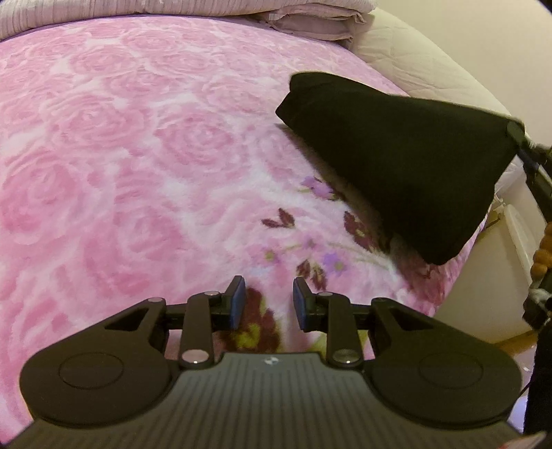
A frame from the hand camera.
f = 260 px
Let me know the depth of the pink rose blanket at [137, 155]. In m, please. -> 0.194 m
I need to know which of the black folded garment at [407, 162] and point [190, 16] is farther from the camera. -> point [190, 16]
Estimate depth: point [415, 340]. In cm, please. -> 6.2 cm
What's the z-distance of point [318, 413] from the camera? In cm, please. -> 4.2 cm
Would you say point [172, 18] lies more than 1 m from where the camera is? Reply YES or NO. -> NO
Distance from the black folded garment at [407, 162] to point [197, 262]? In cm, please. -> 18.3 cm
